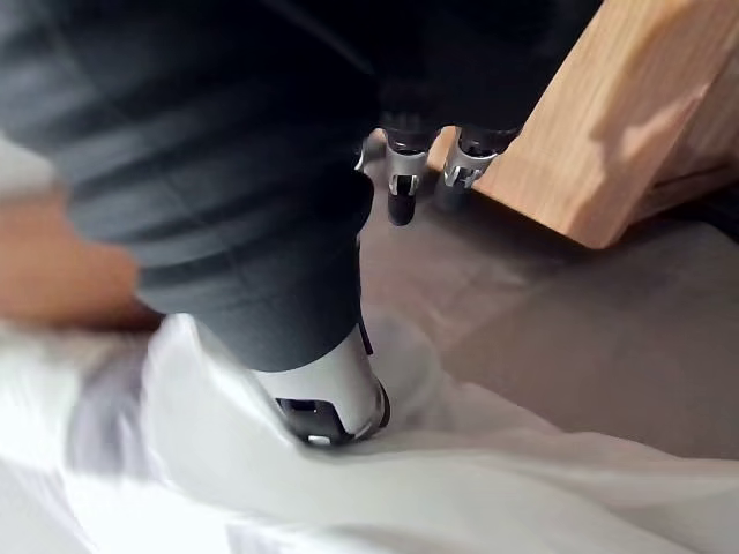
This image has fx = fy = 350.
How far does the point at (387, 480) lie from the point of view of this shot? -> roughly 4.8 inches
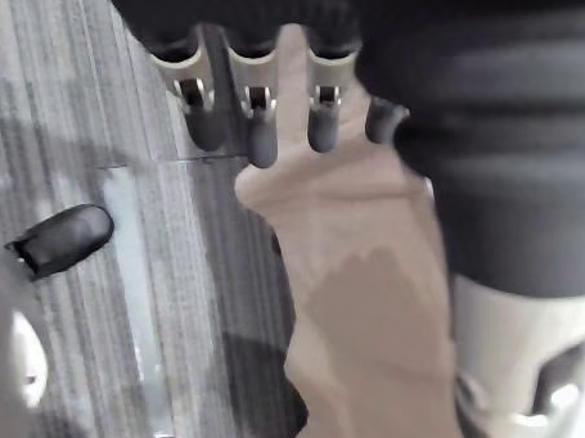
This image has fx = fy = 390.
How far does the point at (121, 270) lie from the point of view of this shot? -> roughly 23.9 inches
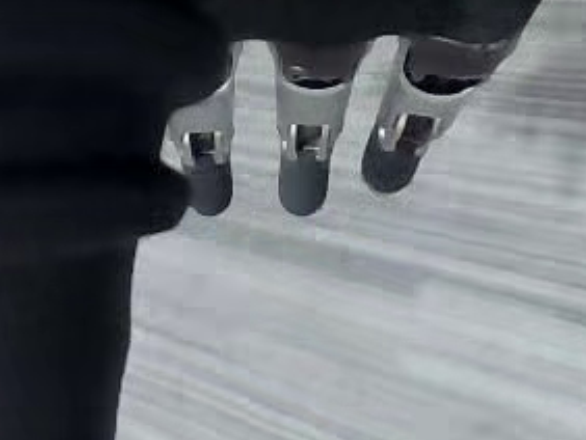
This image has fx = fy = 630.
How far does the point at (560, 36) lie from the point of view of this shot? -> roughly 24.0 inches
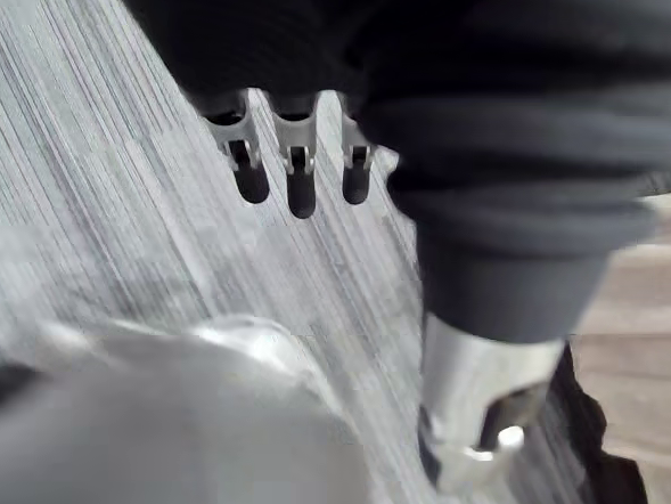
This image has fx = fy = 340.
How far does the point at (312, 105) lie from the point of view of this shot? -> roughly 4.3 inches
